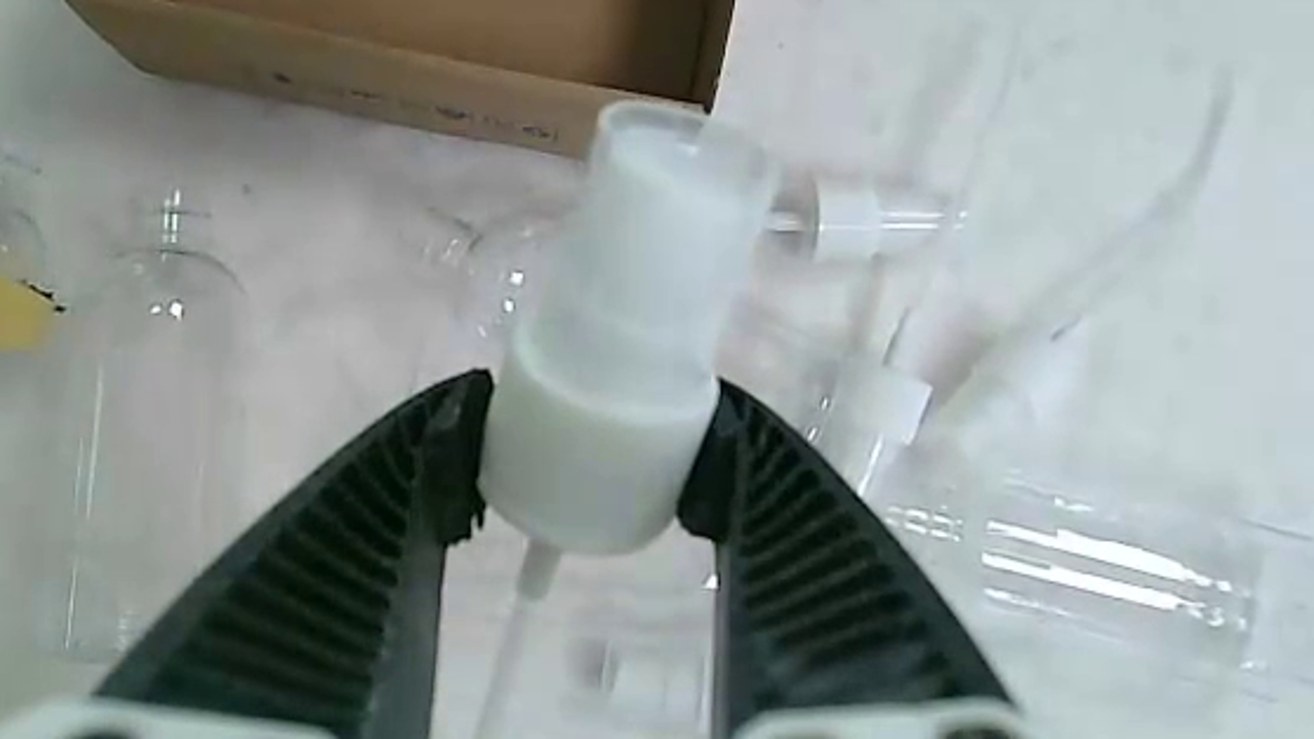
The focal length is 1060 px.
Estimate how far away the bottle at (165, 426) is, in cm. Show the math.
Real span ≈ 4.7 cm
Endpoints: (55, 422), (239, 430)
Span in the image = √((239 - 55)² + (430 - 422)²) = 184 px
Depth = focal length · real span / span in the image = 1060 · 4.7 / 184 = 27.1 cm
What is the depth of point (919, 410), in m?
0.277
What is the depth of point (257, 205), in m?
0.291
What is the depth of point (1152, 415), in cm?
29.6
